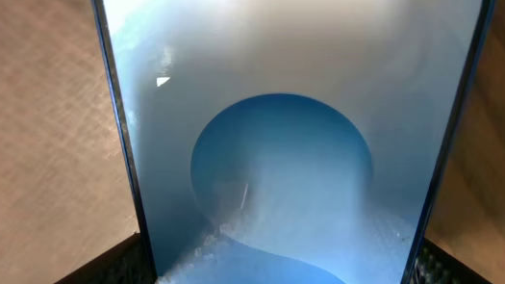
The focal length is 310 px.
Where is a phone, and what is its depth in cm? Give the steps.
Pixel: (290, 70)
Edge pixels: (122, 141), (450, 141)
Span in pixels = 450 − 122 = 328 px
Physical span ≈ 7.8 cm
Depth = focal length × physical span / span in pixels = 310 × 7.8 / 328 = 7.4 cm
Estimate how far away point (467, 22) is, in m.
0.061
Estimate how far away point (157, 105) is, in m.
0.071
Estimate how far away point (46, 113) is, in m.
0.083
